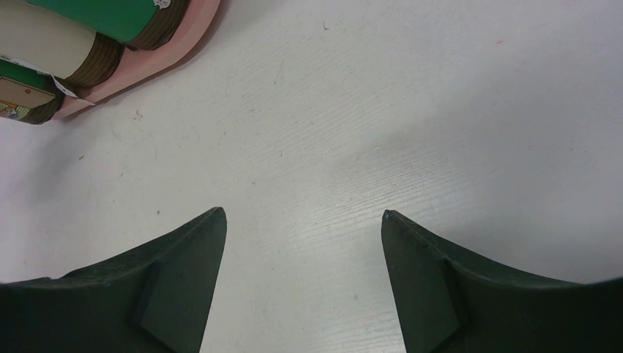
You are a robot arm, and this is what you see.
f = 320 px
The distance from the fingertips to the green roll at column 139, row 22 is 28 centimetres.
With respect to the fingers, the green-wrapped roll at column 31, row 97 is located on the left.
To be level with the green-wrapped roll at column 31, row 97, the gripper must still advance 25 centimetres.
